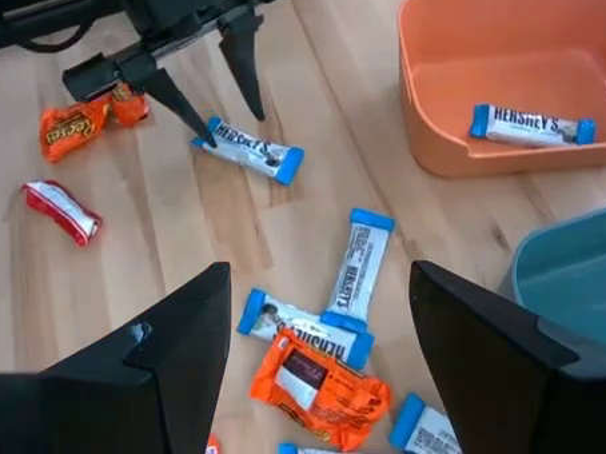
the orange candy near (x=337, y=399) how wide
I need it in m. 0.047
